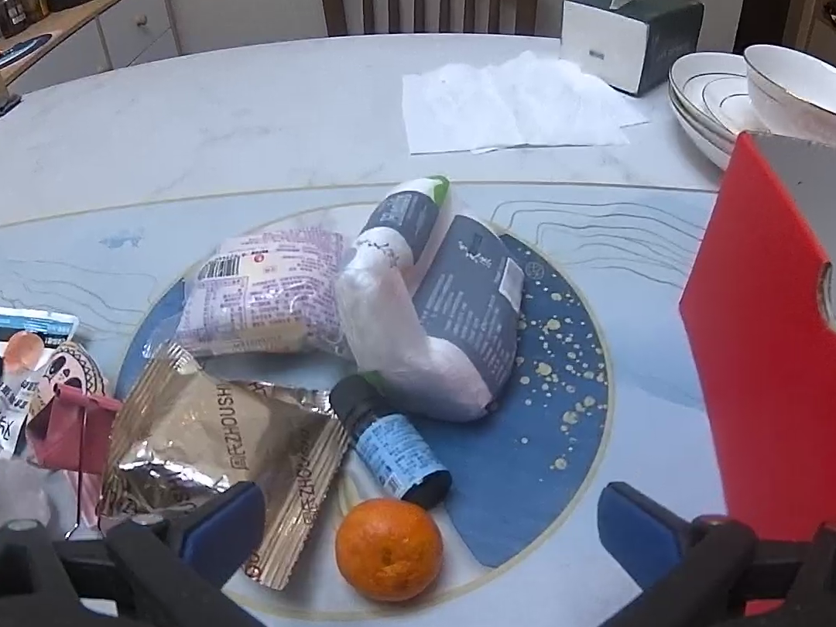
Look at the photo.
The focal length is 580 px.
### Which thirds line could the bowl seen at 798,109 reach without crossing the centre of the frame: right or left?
right

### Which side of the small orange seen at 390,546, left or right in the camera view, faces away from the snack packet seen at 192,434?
right

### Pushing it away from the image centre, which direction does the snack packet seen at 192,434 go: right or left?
left

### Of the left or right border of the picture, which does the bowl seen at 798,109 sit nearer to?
right

